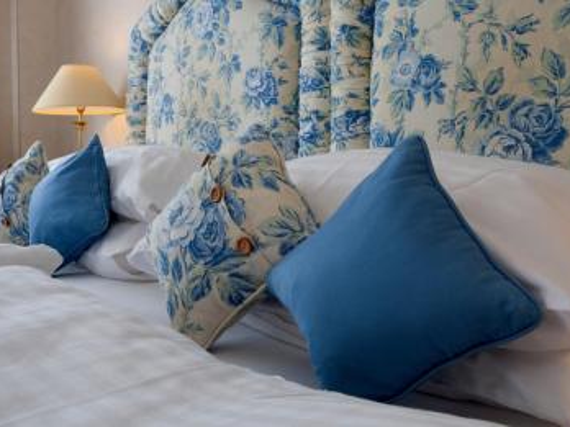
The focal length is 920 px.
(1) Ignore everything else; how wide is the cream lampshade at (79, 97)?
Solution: 36 cm.
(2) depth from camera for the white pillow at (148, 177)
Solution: 264 cm.
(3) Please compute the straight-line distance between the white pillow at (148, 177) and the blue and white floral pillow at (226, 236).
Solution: 70 cm.
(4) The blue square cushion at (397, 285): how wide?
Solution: 36 cm.
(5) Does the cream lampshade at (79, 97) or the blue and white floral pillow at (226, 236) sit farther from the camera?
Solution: The cream lampshade.
